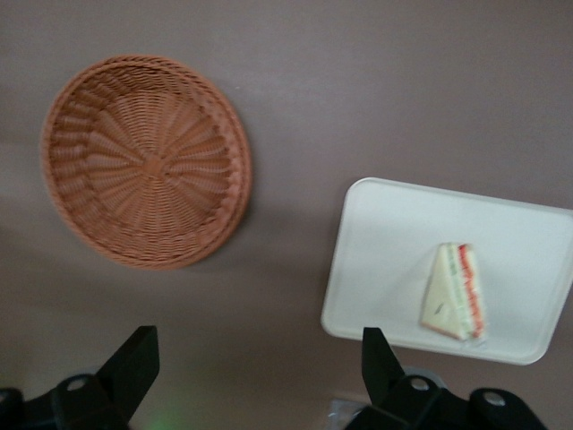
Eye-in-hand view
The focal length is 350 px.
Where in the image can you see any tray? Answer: x=385, y=261
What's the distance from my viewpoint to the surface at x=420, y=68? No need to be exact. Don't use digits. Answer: Forty-nine centimetres.
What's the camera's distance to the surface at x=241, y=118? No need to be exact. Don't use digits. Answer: Fifty-one centimetres.
